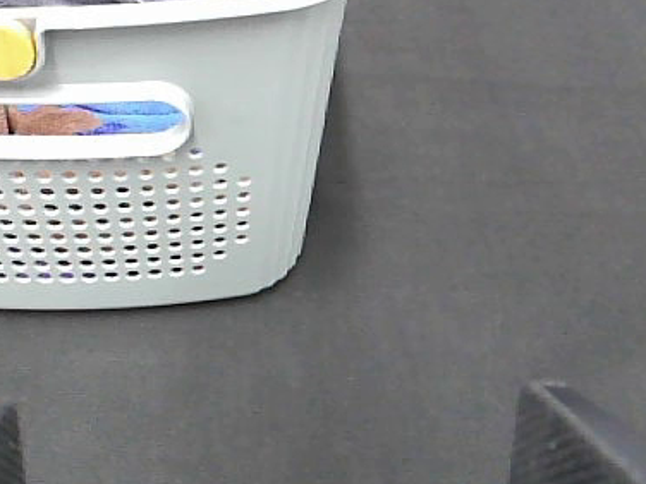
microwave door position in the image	not in view
